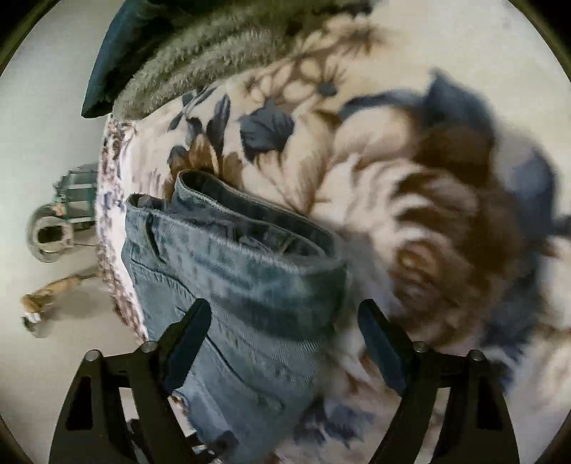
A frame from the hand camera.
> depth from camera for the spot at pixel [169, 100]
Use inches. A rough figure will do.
7
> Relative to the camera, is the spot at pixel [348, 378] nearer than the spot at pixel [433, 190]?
No
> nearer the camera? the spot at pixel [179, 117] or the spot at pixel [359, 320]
spot at pixel [359, 320]
